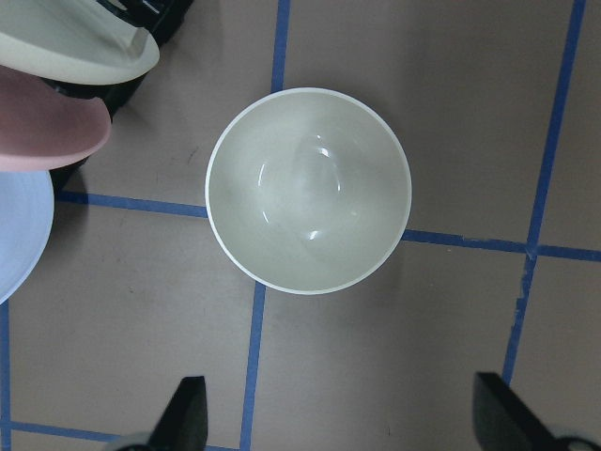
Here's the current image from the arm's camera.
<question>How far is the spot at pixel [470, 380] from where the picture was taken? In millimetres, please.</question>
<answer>The depth is 414 mm.</answer>
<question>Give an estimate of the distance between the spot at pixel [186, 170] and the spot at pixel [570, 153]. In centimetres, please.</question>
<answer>I'd say 33.3 cm.</answer>
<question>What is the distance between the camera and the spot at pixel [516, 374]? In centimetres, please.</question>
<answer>41.2 cm.</answer>
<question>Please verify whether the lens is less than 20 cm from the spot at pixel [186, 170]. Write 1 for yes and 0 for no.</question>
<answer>0</answer>
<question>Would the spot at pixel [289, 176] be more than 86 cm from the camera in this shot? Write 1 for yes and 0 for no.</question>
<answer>0</answer>
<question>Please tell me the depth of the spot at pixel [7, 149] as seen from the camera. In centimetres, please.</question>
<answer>24.4 cm or so.</answer>
